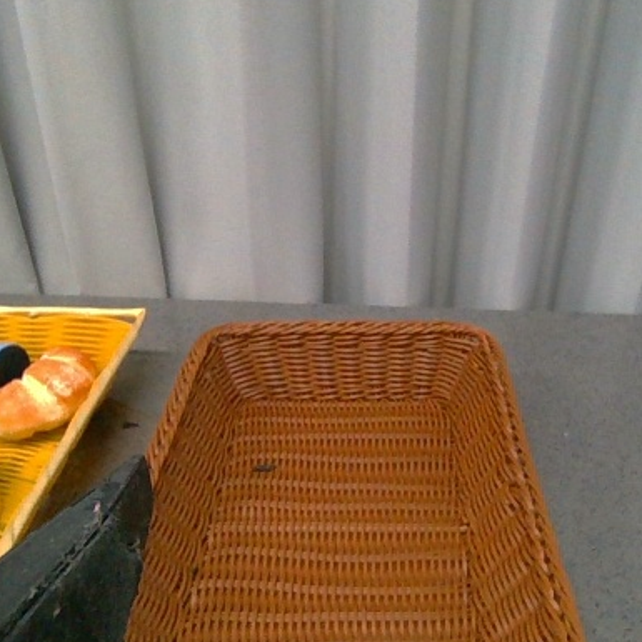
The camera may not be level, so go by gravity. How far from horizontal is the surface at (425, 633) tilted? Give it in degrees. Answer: 1
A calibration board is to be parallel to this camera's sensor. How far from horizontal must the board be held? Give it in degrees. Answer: 60
